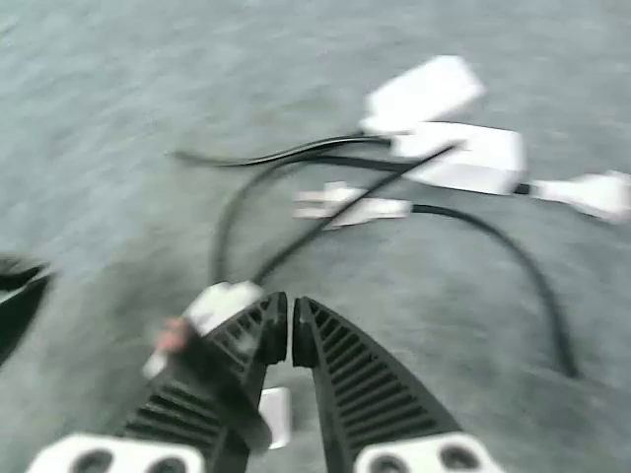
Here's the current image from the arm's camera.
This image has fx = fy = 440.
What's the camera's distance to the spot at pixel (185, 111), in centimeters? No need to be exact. 27
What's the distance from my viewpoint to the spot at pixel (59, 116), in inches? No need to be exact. 11
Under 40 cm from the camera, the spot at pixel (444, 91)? Yes.
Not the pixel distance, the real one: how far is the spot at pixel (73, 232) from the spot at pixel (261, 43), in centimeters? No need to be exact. 16
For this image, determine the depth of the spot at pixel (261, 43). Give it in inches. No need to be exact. 11
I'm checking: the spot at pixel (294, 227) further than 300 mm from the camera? No.
